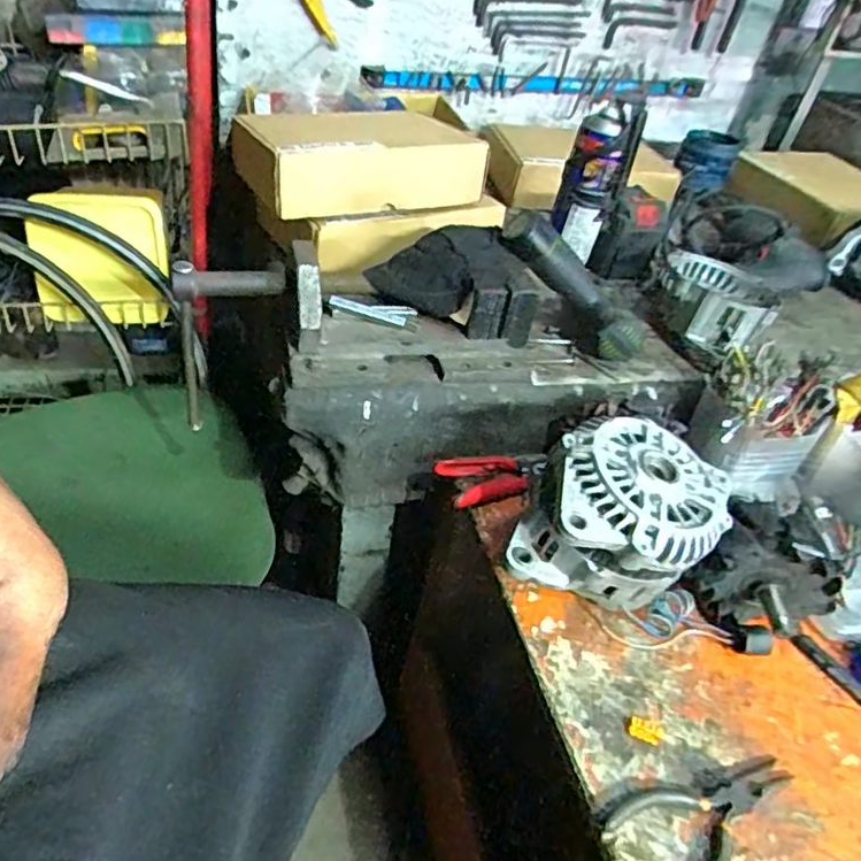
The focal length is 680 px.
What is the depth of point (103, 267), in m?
0.984
